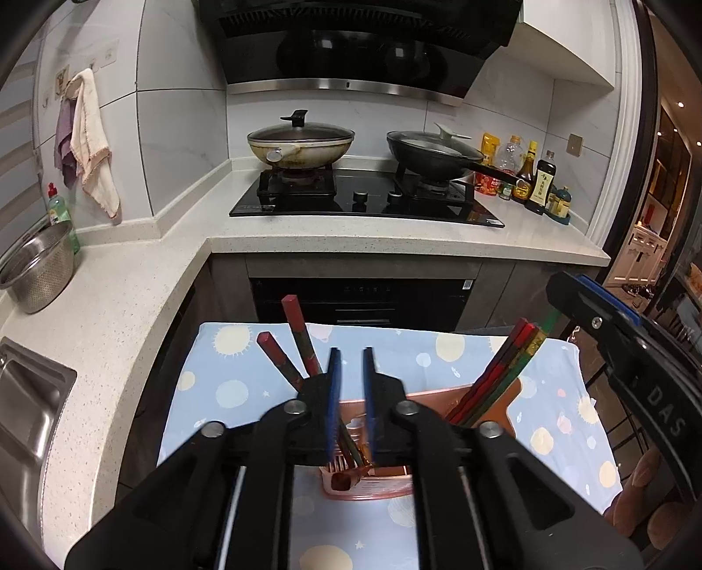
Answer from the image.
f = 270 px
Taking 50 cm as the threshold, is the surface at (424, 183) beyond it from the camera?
Yep.
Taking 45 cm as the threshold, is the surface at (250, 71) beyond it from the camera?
Yep.
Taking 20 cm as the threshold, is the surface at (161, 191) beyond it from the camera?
Yep.
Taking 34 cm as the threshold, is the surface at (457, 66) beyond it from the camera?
Yep.
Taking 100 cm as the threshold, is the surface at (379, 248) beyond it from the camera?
Nope.
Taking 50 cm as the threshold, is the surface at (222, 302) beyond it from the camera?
Yep.
